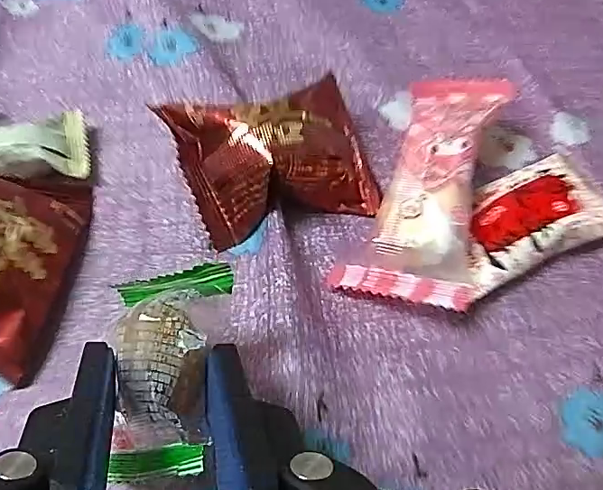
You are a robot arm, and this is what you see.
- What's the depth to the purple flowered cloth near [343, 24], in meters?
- 0.243 meters.
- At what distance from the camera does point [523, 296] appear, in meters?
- 0.164 meters.
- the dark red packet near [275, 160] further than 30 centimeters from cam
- No.
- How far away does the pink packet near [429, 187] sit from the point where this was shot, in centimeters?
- 16.2 centimeters.
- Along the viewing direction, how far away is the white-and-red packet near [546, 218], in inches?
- 6.5 inches.
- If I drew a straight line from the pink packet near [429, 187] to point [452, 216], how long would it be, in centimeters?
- 1.3 centimeters.
